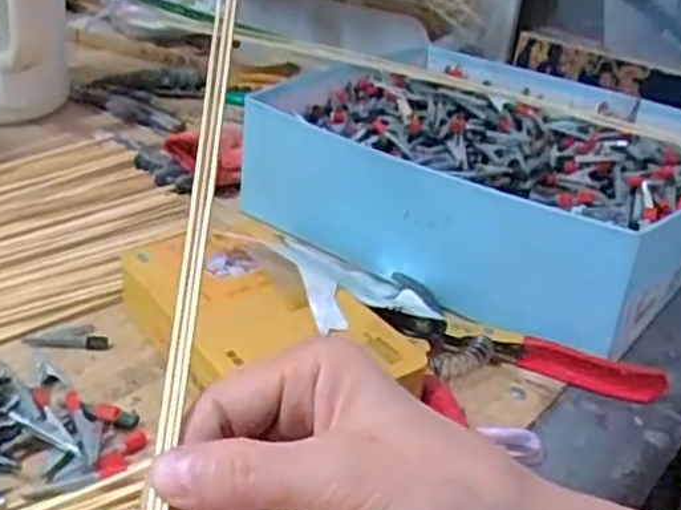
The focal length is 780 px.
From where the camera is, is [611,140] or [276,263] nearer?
[276,263]

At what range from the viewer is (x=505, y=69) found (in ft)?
2.38

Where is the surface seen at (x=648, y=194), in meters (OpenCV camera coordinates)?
(0.212, -0.043, 0.550)

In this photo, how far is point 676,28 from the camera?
79.2 cm

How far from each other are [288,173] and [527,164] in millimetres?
190

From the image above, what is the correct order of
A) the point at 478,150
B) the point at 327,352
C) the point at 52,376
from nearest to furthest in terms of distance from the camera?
1. the point at 327,352
2. the point at 52,376
3. the point at 478,150

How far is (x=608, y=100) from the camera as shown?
0.69 metres

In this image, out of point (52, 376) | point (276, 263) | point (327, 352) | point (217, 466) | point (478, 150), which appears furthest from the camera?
point (478, 150)

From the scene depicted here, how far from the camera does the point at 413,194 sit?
0.51 meters

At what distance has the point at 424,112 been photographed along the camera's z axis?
671mm

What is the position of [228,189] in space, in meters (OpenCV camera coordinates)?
(-0.095, -0.056, 0.651)

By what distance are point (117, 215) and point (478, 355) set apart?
0.28m

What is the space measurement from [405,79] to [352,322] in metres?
0.31

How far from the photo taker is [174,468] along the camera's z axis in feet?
0.75

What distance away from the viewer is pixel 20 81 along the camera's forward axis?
70.0 cm

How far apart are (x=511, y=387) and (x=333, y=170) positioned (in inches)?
7.34

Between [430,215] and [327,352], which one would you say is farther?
[430,215]

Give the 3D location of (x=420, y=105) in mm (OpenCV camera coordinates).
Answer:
(71, -133, 688)

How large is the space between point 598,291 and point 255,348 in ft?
0.69

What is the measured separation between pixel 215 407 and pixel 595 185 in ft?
1.43

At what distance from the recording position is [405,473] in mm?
228

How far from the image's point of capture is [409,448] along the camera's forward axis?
0.24 m

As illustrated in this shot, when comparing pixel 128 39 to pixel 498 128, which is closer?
pixel 498 128
